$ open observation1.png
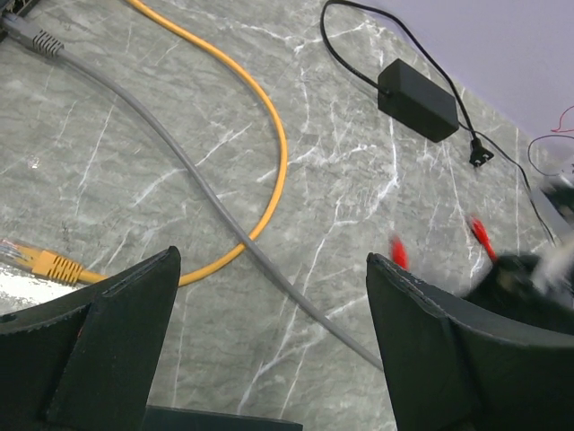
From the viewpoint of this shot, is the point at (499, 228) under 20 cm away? no
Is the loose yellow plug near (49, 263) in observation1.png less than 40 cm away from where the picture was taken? yes
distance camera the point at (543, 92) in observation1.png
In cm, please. 56.3 cm
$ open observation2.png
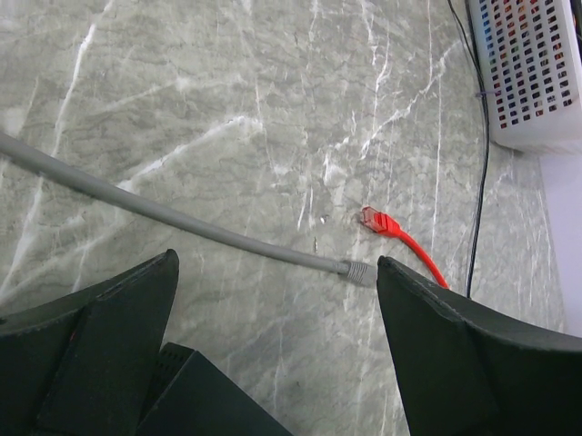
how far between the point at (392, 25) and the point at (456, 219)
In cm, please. 19.7 cm
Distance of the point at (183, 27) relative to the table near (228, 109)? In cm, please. 4.5 cm
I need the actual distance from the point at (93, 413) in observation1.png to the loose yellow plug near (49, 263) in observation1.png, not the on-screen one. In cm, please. 14.2 cm
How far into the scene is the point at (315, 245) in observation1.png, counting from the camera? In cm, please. 30.8 cm
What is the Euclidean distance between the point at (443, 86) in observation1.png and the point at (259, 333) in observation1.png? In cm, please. 47.8 cm
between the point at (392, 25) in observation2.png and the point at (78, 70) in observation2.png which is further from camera the point at (392, 25) in observation2.png
